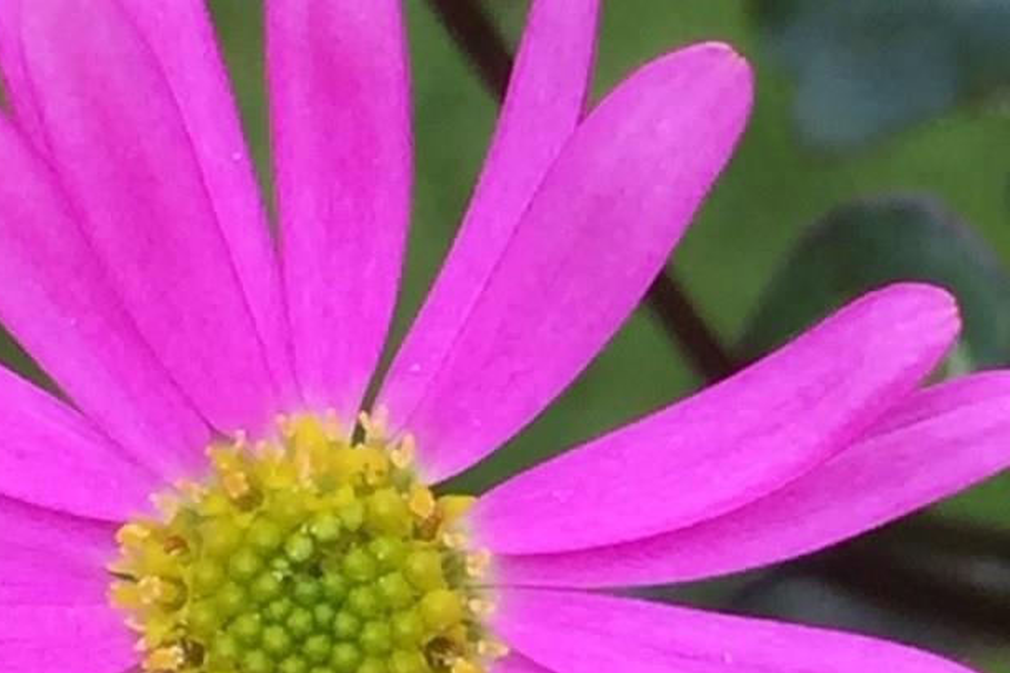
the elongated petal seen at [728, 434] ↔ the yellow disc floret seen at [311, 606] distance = 0.013 m.
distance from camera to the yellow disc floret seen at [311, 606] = 0.080 m.
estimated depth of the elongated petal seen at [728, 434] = 0.071 m.
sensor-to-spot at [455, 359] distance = 0.075 m.
